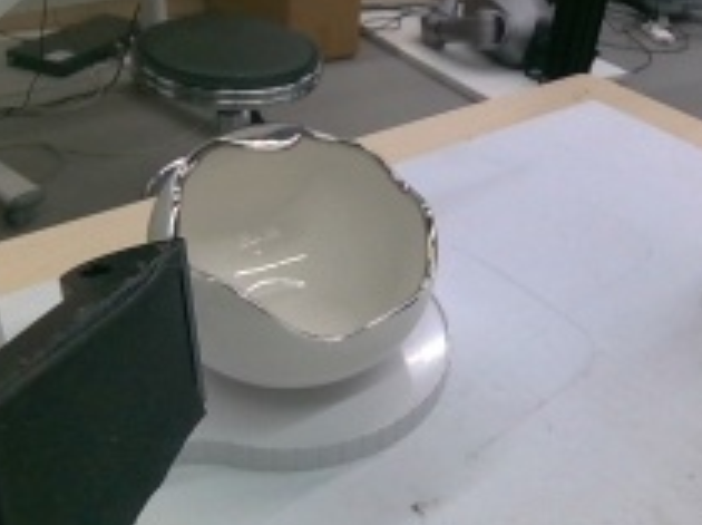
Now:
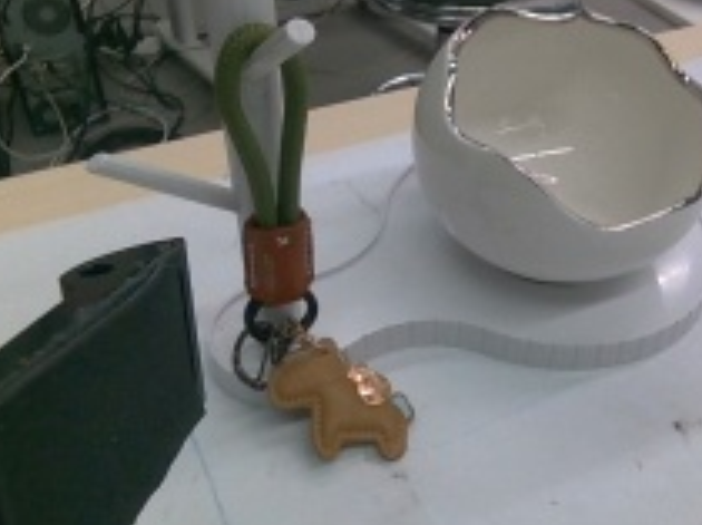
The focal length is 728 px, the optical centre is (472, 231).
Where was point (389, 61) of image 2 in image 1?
[172, 140]
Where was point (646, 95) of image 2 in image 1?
[372, 204]
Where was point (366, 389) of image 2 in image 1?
out of view
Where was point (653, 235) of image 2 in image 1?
[382, 335]
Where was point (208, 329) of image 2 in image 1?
out of view
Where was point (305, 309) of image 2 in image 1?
hidden
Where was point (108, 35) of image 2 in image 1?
out of view
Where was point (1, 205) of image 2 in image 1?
out of view
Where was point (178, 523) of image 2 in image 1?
out of view
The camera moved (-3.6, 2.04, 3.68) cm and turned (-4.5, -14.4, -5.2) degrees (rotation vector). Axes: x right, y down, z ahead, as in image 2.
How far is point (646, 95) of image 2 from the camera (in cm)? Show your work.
Same point in image 1: (372, 204)
Lens distortion: small
Corrected for the turn = (372, 204) rotated by (4.5, 14.4, 5.2) degrees = (561, 146)
Parallax in x = 561 - 646 = -85 px
Pixels from centre = 561 - 472 = 89 px
Depth = (focal length × move right - pixels from centre × move ahead) / parallax = (728 × (-3.6) - 89 × 3.68) / (-85) = (-2620.8 - 327.52) / (-85) = -2948.32 / (-85) = 34.7 cm
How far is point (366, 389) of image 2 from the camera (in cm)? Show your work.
Same point in image 1: out of view, so can't triangulate
Depth ≈ 28.3 cm
